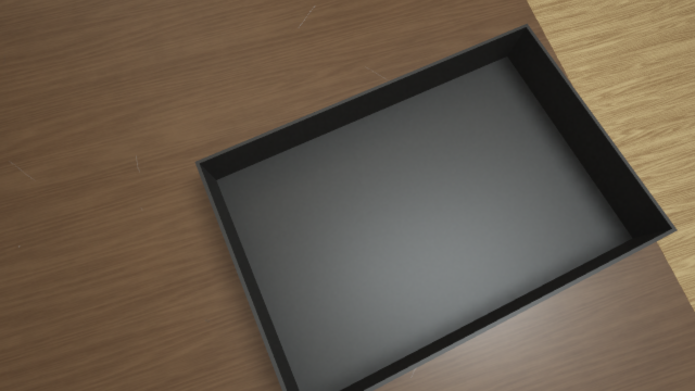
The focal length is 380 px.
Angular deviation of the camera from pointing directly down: 16°
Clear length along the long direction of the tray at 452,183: 0.328 meters
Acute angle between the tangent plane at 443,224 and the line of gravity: 90°
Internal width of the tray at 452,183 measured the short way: 0.217 meters
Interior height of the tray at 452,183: 0.045 meters
